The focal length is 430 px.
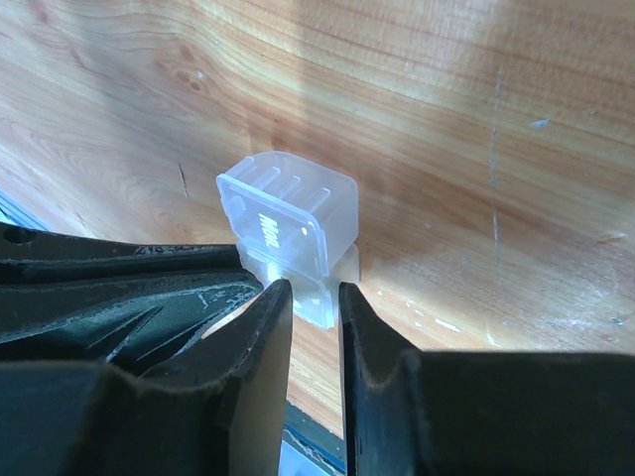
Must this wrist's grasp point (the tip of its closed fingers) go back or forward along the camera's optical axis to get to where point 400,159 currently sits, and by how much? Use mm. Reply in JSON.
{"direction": "back", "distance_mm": 37}

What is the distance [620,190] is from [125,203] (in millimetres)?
261

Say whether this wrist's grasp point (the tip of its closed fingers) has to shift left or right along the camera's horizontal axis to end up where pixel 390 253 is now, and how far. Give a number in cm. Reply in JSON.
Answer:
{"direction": "right", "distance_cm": 2.5}

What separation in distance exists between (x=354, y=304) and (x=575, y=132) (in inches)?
2.54

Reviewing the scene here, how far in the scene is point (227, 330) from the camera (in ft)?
0.315

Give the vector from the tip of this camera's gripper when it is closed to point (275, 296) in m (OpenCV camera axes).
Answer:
(-0.011, -0.001, -0.028)

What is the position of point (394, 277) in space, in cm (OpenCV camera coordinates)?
(2.7, 1.4, 14.8)

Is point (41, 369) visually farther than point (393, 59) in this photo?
No

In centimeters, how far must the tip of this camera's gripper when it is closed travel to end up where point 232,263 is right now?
3.4

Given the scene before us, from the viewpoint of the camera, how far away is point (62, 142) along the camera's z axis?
0.268 m

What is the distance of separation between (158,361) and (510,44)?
0.558 feet

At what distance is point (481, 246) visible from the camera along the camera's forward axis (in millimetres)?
115

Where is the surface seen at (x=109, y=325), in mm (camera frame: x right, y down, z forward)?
(-72, 30, 149)

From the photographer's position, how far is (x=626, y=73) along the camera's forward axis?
0.070 meters

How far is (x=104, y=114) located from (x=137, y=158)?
0.95 inches

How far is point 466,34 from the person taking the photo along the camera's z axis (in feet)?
0.267

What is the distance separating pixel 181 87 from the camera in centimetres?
15.2

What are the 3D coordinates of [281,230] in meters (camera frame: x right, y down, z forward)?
(-0.011, -0.002, 0.127)

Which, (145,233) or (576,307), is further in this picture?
(145,233)

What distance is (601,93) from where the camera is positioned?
0.242 feet

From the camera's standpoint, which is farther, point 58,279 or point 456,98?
point 58,279

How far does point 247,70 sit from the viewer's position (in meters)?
0.126

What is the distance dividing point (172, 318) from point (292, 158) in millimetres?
76

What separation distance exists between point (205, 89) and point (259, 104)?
0.024 meters

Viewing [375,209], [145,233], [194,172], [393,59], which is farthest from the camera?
[145,233]

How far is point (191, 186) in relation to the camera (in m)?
0.198

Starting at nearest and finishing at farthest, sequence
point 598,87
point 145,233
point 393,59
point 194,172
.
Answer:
point 598,87 < point 393,59 < point 194,172 < point 145,233
